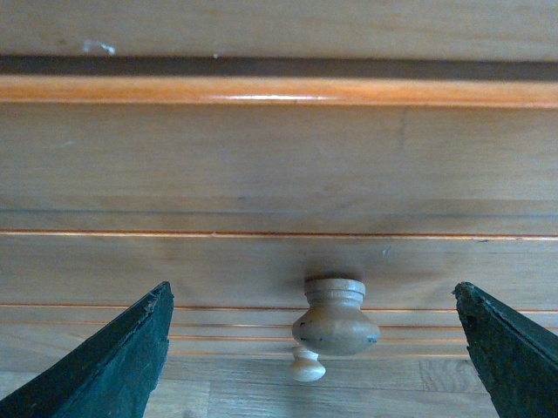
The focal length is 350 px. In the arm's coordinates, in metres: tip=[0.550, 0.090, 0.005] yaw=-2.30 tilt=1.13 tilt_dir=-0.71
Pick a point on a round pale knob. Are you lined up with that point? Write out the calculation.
Round pale knob: pixel (305, 369)
Going straight down, the gripper lands at: (307, 290)
Gap right in the image: about 0.003 m
Gap up in the image: about 0.004 m
Image right, in the arm's axes = (cos(yaw), sin(yaw)) = (cos(-2.30), sin(-2.30)) = (-0.666, -0.746)
Image up, in the arm's axes = (-sin(yaw), cos(yaw)) = (0.746, -0.666)
Move = gap right * image right + gap up * image up = 0.003 * (-0.666, -0.746) + 0.004 * (0.746, -0.666) = (0.001, -0.005) m
New position = tip + move = (0.550, 0.090) + (0.001, -0.005) = (0.551, 0.085) m
Length of the move = sqrt(0.001^2 + (-0.005)^2) = 0.005 m
Lined up (within 0.02 m)? 0.005 < 0.02, so yes
